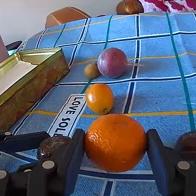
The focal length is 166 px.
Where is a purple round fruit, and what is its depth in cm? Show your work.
Location: (112, 62)
Opposite edges: (106, 77), (118, 48)
Apparent span = √((118 − 106)² + (77 − 48)²) = 31 px
Actual span ≈ 5.1 cm
Distance = focal length × actual span ÷ apparent span = 166 × 5.1 ÷ 31 = 27.3 cm
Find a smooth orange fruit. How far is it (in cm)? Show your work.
Location: (99, 98)
Opposite edges: (86, 102), (113, 95)
Apparent span = √((113 − 86)² + (102 − 95)²) = 28 px
Actual span ≈ 3.6 cm
Distance = focal length × actual span ÷ apparent span = 166 × 3.6 ÷ 28 = 21.3 cm
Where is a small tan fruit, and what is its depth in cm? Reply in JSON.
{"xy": [92, 70], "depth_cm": 28.2}
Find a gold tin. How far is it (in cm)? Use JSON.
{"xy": [37, 88], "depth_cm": 26.3}
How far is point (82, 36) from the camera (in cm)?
42.3
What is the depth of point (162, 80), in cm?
24.4
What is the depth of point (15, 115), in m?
0.23
